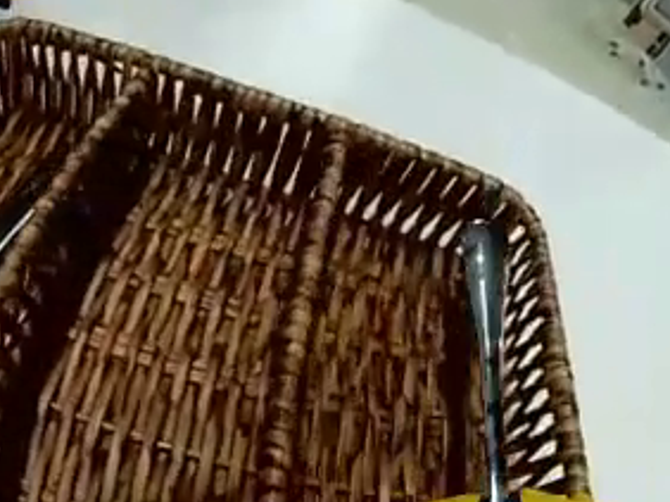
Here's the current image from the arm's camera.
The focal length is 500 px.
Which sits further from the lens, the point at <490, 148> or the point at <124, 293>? the point at <490, 148>
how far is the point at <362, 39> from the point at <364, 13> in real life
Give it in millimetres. about 49 millimeters
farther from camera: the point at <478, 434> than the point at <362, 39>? no
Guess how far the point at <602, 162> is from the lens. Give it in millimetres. about 350 millimeters
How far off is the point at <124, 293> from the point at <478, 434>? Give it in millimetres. about 134 millimeters
